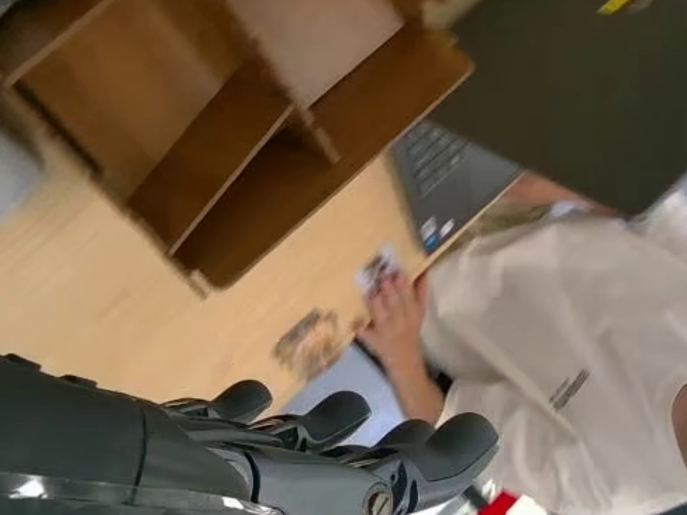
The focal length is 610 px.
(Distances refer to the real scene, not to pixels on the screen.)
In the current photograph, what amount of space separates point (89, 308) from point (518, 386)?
610 millimetres

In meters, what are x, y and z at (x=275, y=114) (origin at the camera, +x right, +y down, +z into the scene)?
(-0.034, -0.070, 0.303)

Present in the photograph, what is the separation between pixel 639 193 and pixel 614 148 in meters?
0.034

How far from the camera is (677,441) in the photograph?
0.735 m

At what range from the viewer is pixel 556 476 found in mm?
802

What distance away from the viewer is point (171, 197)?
30.2 cm

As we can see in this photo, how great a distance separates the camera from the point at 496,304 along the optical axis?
0.877 metres

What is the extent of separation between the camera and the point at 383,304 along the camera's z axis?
71.3 centimetres

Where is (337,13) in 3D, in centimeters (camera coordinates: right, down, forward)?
(-0.4, -13.3, 33.5)

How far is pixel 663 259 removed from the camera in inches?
32.06

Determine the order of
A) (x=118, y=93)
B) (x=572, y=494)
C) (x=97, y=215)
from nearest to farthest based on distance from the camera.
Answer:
(x=118, y=93) → (x=97, y=215) → (x=572, y=494)

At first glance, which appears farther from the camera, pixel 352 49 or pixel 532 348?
pixel 532 348

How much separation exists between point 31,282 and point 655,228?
0.767 meters

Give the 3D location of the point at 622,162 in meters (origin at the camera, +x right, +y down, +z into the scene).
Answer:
(0.148, -0.050, 0.325)

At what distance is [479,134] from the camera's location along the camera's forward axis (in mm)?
378

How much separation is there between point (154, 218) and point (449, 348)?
2.171 feet

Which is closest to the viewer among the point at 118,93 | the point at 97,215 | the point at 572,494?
the point at 118,93

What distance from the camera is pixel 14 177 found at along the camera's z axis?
12.59 inches

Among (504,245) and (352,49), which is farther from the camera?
(504,245)

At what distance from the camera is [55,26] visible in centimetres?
24.4

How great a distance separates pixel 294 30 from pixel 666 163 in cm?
20.5

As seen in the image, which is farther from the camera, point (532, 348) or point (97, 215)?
point (532, 348)

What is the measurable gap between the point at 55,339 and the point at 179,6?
262 millimetres
